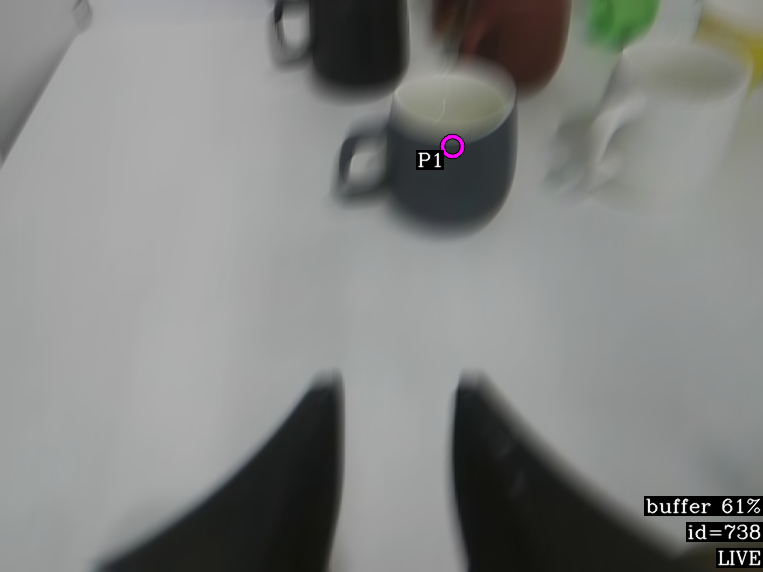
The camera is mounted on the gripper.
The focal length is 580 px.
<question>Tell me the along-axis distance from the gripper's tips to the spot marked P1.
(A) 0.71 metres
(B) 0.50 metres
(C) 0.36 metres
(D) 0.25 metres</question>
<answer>(D)</answer>
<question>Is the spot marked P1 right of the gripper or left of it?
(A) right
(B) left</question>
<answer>(A)</answer>
